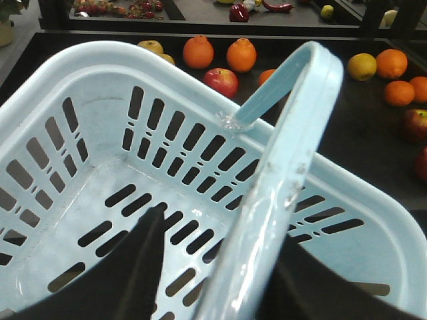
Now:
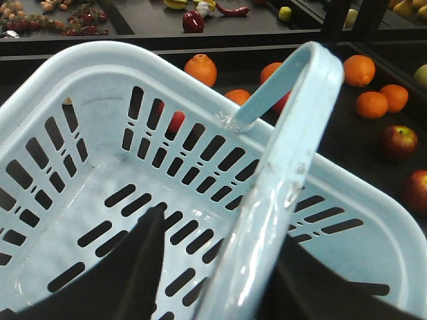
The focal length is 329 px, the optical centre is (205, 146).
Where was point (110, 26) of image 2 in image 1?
[164, 13]
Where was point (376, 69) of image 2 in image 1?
[408, 63]
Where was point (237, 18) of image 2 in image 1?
[280, 13]
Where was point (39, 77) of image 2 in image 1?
moved
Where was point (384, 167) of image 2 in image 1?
[403, 146]
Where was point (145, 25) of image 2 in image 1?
[195, 14]
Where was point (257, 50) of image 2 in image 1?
[296, 39]
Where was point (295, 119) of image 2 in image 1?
moved
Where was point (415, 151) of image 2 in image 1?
out of view
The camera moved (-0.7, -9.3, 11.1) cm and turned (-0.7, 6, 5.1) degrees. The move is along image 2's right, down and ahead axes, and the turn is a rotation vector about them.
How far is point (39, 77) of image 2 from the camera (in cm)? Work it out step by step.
Same point in image 1: it moved, so can't triangulate
Estimated depth ~ 19.1 cm
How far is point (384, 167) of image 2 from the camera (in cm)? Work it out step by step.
Same point in image 1: (403, 146)
Lens distortion: small
Corrected for the turn = (403, 146) rotated by (0.7, -6, -5.1) degrees = (358, 127)
Parallax in y = 127 - 167 = -40 px
Pixels from centre = 127 - 146 = -19 px
Depth = (focal length * move down - pixels from centre * move ahead) / parallax = (329 * (-9.3) - (-19) * 11.1) / (-40) = (-3059.7 - (-210.9)) / (-40) = -2848.8 / (-40) = 71.2 cm
